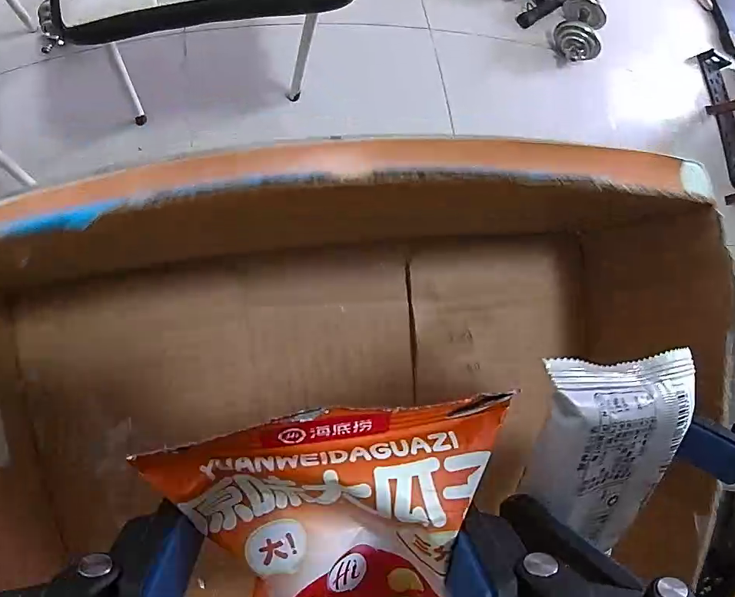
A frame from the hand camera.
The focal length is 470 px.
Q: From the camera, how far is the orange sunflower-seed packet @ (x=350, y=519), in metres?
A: 0.089 metres
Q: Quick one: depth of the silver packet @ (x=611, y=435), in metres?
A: 0.108 metres
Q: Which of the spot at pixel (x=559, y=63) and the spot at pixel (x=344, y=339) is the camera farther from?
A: the spot at pixel (x=559, y=63)
